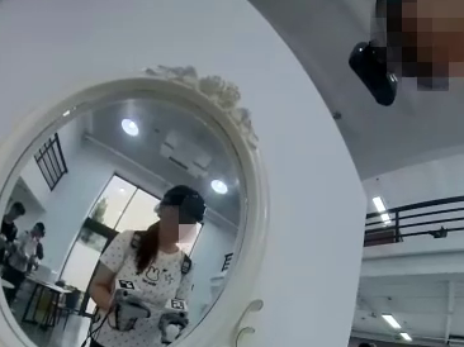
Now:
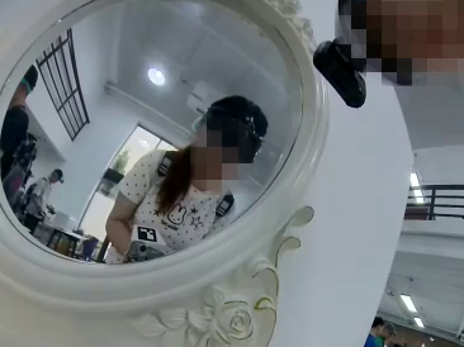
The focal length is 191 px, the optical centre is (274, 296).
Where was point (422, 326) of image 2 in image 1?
[409, 338]
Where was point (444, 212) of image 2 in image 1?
[410, 231]
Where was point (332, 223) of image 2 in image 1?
[286, 296]
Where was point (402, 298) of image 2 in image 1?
[384, 317]
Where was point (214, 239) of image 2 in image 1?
[184, 346]
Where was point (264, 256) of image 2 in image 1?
[226, 346]
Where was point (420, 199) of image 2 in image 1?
[386, 223]
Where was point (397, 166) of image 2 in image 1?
[349, 216]
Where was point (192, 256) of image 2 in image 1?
out of view
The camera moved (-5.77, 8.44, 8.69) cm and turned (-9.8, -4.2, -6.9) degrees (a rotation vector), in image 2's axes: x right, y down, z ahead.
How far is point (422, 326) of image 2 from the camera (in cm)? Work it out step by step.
Match in image 1: (409, 338)
Lens distortion: too large to triangulate
Depth: about 529.1 cm
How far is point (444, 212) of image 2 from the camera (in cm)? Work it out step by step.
Match in image 1: (410, 231)
Lens distortion: too large to triangulate
Depth: about 233.0 cm
